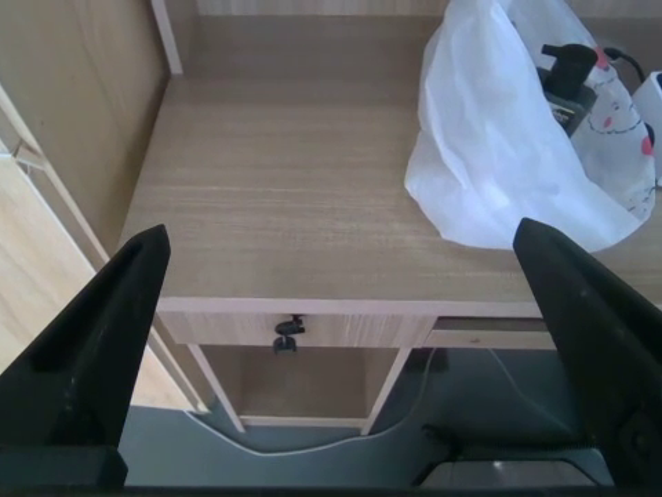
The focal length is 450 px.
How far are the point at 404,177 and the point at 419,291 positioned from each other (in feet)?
0.461

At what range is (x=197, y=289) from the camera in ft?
1.333

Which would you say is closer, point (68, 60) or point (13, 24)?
point (13, 24)

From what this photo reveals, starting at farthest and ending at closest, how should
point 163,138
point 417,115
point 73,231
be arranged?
point 417,115 > point 163,138 > point 73,231

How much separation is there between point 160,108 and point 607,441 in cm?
60.2

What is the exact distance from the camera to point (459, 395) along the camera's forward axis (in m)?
1.092

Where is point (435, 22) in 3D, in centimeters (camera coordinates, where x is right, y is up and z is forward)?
(15.0, 32.7, 68.4)

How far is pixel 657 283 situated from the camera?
0.443m

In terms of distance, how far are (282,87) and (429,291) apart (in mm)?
325

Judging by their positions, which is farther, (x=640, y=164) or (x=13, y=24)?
(x=640, y=164)

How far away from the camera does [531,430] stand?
1.061 m

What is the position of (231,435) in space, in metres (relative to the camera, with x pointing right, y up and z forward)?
(-0.224, -0.420, 1.006)

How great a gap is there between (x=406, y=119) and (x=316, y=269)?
0.786ft

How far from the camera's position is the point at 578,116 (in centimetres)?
43.9

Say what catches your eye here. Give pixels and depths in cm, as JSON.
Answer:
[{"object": "wooden counter", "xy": [269, 180], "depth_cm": 48.6}]

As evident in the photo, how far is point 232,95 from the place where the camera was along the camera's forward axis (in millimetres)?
563

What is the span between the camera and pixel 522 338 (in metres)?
0.528

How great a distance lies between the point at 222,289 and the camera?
0.407 m
